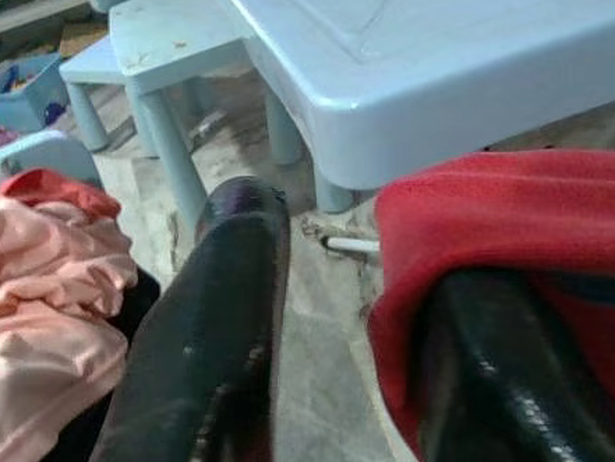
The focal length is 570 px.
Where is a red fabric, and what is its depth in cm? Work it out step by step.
Pixel: (45, 187)
Edges: (4, 181), (116, 201)
Apparent span = √((116 - 4)² + (201 - 181)²) = 114 px
Physical span ≈ 8.8 cm
Distance = focal length × physical span / apparent span = 570 × 8.8 / 114 = 44.0 cm
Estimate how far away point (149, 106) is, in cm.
105.7
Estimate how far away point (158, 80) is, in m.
1.031
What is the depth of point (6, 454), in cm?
24.9
